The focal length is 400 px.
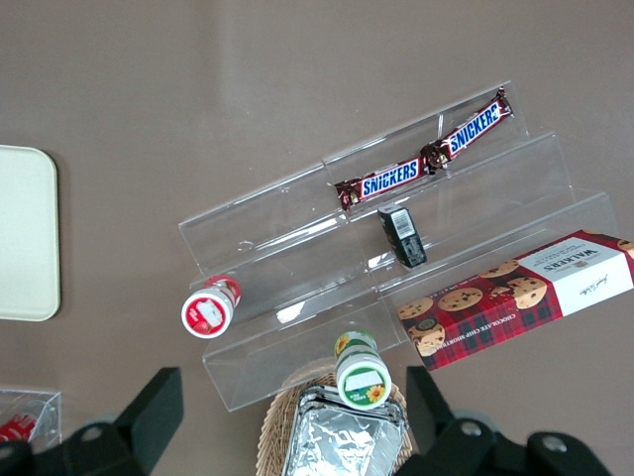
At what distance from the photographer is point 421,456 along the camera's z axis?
9.2 centimetres

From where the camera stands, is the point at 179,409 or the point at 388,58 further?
the point at 388,58

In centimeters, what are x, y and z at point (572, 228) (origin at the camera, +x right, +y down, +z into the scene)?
(35.5, -0.9, 56.4)

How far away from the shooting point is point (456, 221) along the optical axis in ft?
1.93

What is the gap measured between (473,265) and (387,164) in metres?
0.18

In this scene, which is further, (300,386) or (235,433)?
(235,433)

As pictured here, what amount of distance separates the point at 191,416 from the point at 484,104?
646 mm

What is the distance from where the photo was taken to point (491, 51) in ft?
1.82

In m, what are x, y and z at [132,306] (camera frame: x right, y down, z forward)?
(-0.286, 0.108, 0.592)

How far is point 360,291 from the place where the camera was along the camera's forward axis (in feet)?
1.88

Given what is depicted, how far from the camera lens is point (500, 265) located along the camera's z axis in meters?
0.48

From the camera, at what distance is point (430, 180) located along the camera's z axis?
0.55 m

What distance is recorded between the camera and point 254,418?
24.71 inches

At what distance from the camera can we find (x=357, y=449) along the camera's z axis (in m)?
0.56

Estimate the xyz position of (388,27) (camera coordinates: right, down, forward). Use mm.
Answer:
(91, -286, 544)

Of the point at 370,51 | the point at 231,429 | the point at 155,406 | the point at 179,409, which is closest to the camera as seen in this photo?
the point at 155,406

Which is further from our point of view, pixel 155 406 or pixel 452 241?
pixel 452 241

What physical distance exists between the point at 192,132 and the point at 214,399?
40.7 cm

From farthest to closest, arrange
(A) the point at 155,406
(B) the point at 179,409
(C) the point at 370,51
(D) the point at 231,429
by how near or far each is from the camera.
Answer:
1. (D) the point at 231,429
2. (C) the point at 370,51
3. (B) the point at 179,409
4. (A) the point at 155,406

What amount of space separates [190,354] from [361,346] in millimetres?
349

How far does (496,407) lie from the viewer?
63.2 cm

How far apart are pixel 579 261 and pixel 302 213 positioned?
342 millimetres

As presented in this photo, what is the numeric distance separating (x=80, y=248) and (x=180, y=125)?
0.764 ft
